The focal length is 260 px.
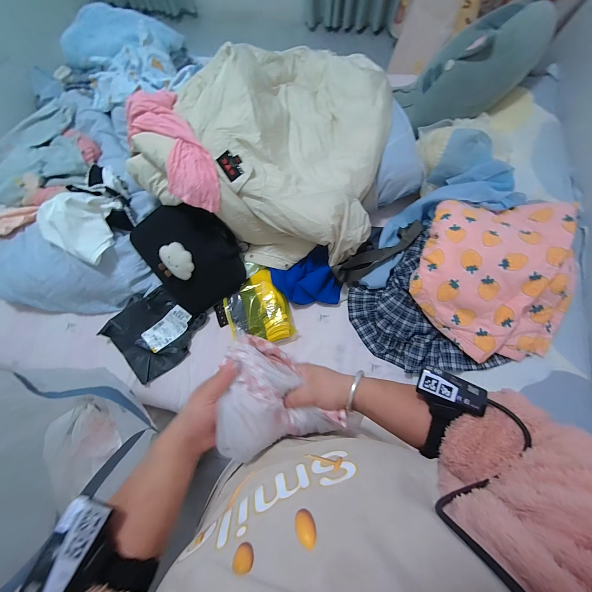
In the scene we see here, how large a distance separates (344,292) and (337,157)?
1.318 feet

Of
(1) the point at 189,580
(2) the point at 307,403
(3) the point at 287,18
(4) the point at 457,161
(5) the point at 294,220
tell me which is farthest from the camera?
(3) the point at 287,18

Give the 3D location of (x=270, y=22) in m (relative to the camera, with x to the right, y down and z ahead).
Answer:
(-0.203, -2.171, 2.051)

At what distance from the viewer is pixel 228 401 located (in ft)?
1.027

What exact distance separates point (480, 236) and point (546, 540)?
66.3 cm

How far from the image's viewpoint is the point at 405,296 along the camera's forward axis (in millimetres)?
736

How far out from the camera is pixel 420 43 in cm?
113.9

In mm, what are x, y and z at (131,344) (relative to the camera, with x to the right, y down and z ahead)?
(-500, 146, 786)

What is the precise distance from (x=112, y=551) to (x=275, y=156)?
764 millimetres

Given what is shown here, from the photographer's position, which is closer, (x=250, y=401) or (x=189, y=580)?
(x=189, y=580)

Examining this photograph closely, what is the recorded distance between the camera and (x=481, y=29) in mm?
775

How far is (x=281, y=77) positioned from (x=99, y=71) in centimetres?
71.9

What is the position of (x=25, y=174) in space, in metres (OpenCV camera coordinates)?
(-0.851, -0.384, 0.814)

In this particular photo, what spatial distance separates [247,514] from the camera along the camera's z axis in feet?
0.764

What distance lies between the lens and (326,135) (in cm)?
77.4

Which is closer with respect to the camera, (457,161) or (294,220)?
(294,220)

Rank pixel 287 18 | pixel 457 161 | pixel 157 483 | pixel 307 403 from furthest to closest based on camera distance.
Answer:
pixel 287 18 → pixel 457 161 → pixel 307 403 → pixel 157 483

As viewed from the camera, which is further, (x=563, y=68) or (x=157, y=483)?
(x=563, y=68)

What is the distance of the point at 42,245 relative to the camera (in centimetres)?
72.5

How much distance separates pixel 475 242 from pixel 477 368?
31.7 cm

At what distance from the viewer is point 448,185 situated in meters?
0.811

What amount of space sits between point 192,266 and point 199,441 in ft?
1.759

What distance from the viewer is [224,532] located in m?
0.223
